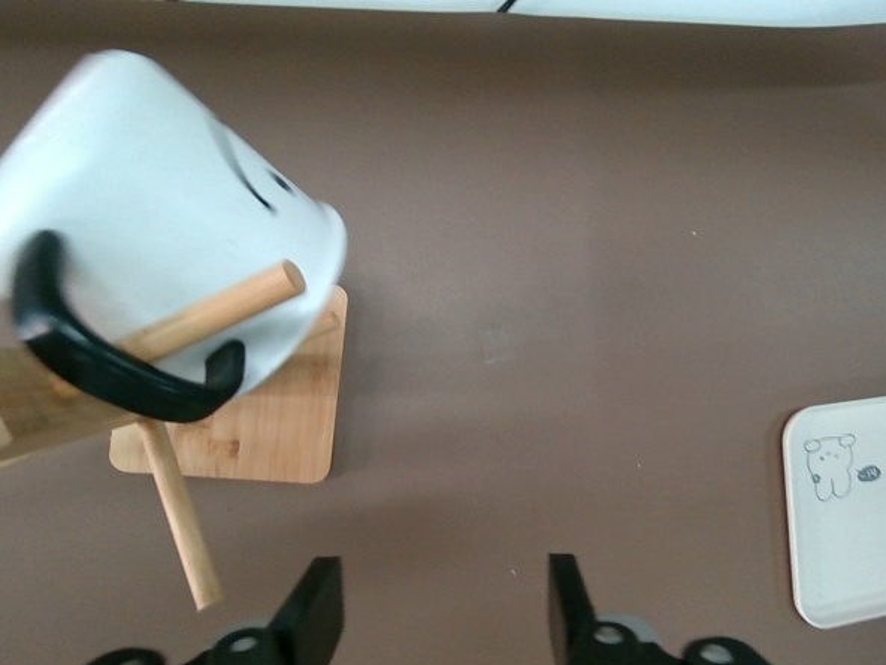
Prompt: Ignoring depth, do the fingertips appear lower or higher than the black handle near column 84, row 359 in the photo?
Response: lower

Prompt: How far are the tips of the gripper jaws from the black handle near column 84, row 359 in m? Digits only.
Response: 0.110

